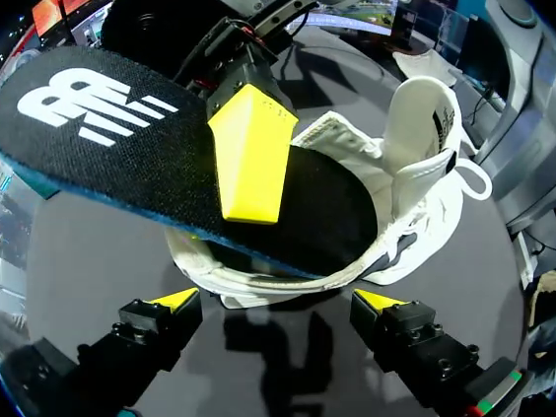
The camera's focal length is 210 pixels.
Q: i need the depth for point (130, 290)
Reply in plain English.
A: From where the picture was taken, point (130, 290) is about 18.3 cm away.
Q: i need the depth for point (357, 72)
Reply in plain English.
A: From where the picture was taken, point (357, 72) is about 38.8 cm away.
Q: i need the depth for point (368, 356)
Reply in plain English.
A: From where the picture was taken, point (368, 356) is about 14.9 cm away.
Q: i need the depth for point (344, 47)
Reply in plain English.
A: From where the picture was taken, point (344, 47) is about 48.3 cm away.
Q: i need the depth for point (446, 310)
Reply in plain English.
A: From where the picture was taken, point (446, 310) is about 15.9 cm away.
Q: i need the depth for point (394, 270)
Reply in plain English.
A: From where the picture was taken, point (394, 270) is about 16.1 cm away.
